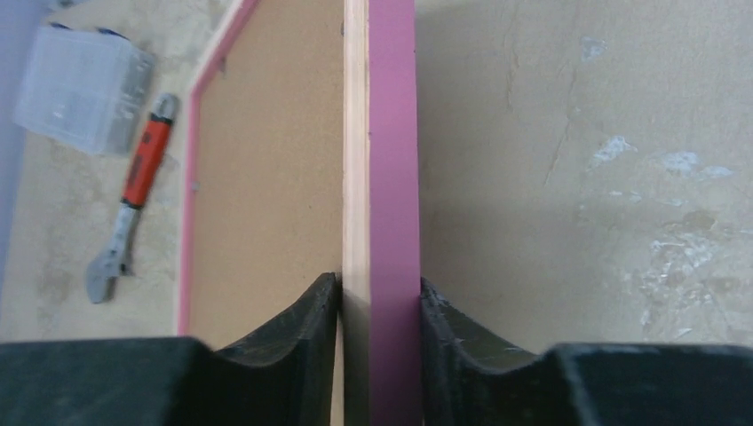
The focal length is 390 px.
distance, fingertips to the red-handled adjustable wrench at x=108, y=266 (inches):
16.5
